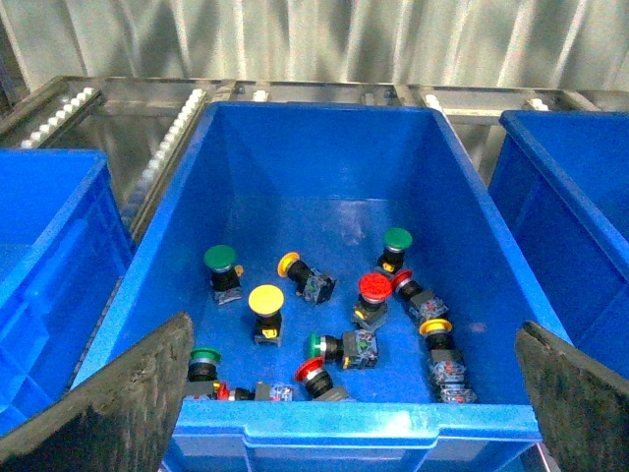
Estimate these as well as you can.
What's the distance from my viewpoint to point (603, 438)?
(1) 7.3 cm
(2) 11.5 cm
(1)
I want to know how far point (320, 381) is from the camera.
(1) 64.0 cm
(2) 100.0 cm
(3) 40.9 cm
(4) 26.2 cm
(3)
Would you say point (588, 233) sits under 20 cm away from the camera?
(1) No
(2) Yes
(1)
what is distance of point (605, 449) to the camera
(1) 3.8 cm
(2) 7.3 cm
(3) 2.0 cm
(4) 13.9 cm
(2)
